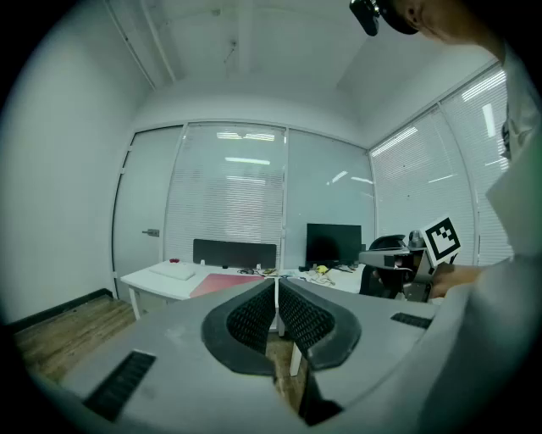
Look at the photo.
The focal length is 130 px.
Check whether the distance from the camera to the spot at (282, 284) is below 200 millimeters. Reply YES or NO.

YES

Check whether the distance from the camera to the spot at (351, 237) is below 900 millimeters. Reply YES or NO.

NO

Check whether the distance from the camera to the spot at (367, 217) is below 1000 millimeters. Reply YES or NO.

NO

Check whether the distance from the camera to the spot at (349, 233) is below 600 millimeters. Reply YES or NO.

NO

